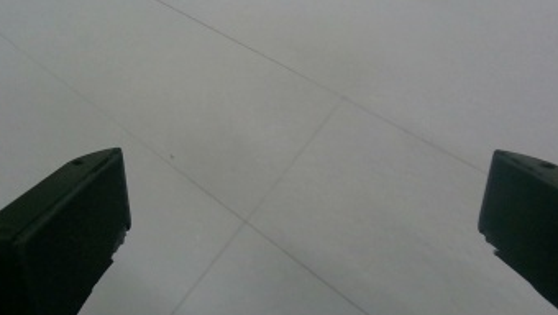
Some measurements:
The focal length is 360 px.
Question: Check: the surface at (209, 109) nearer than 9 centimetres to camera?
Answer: no

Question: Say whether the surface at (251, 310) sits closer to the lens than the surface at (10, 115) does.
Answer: yes

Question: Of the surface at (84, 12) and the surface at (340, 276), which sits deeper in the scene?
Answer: the surface at (84, 12)

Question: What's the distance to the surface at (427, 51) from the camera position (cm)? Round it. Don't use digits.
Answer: twenty-two centimetres

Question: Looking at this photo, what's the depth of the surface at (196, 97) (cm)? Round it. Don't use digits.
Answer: twenty-two centimetres

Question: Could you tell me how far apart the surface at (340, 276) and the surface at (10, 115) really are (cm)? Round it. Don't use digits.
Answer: twenty-three centimetres

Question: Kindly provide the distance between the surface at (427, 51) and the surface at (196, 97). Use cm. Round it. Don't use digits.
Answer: fifteen centimetres

